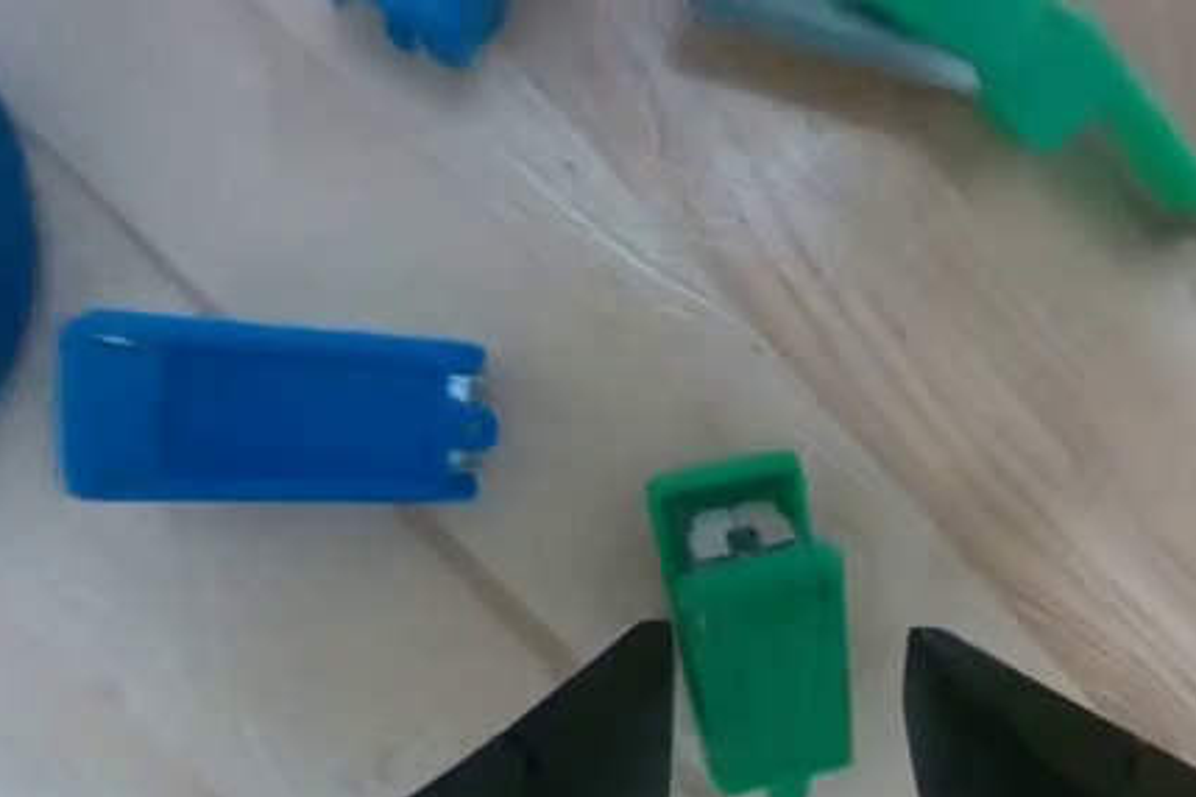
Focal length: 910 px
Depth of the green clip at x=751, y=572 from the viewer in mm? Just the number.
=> 97
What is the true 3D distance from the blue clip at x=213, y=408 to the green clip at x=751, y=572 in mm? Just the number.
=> 55
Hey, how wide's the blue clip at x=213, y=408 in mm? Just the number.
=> 16
